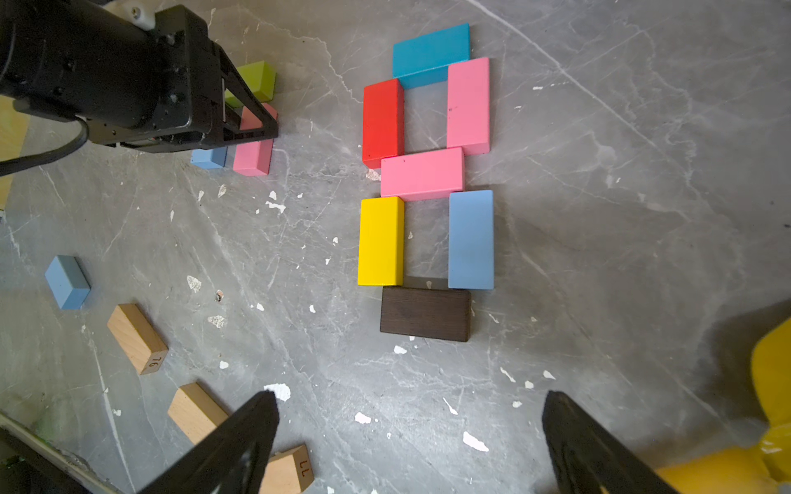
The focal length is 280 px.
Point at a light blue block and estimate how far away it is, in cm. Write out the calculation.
Location: (471, 242)
Edge pixels: (471, 191), (471, 289)
Size in the image = 289 - 191 = 98 px
Physical size ≈ 5.9 cm
Distance = focal length · physical size / size in the image = 280 · 5.9 / 98 = 16.9 cm
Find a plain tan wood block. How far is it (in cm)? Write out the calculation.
Location: (144, 347)
Edge pixels: (115, 307), (159, 368)
Size in the image = √((159 - 115)² + (368 - 307)²) = 75 px
Physical size ≈ 7.6 cm
Distance = focal length · physical size / size in the image = 280 · 7.6 / 75 = 28.4 cm
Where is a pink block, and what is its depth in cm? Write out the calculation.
Location: (468, 74)
Edge pixels: (467, 61), (468, 155)
Size in the image = √((468 - 467)² + (155 - 61)²) = 94 px
Physical size ≈ 6.3 cm
Distance = focal length · physical size / size in the image = 280 · 6.3 / 94 = 18.8 cm
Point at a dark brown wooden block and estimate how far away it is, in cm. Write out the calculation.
Location: (421, 313)
Edge pixels: (381, 310), (470, 316)
Size in the image = √((470 - 381)² + (316 - 310)²) = 89 px
Physical size ≈ 5.9 cm
Distance = focal length · physical size / size in the image = 280 · 5.9 / 89 = 18.6 cm
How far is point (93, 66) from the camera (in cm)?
13.1
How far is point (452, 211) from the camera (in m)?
0.19
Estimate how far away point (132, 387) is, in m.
0.28
